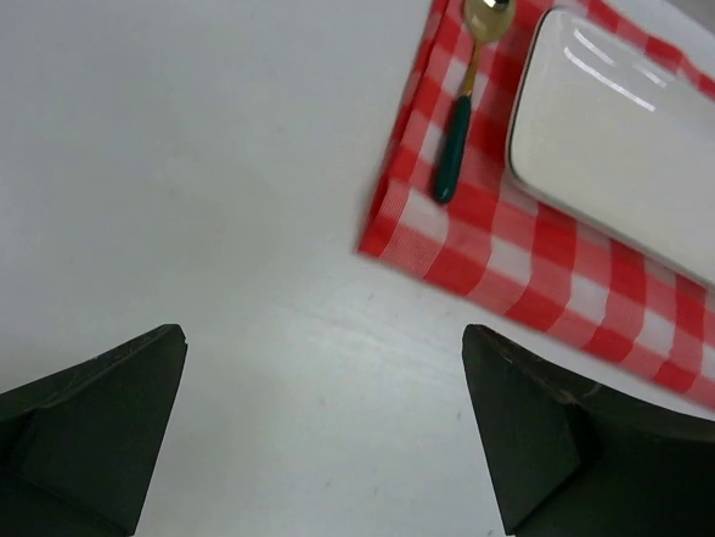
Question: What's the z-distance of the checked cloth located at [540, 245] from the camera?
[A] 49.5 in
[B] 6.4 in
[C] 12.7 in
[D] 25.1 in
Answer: C

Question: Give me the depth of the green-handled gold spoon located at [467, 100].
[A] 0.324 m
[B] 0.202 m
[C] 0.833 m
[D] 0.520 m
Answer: A

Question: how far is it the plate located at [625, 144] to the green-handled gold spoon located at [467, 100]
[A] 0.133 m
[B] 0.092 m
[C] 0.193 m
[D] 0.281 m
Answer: A

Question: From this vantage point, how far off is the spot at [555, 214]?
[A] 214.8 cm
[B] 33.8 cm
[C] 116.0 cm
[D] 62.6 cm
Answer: B

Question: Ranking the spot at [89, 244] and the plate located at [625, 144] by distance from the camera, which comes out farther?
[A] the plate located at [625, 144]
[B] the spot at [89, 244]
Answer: A

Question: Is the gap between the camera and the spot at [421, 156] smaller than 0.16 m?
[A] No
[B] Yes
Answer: A

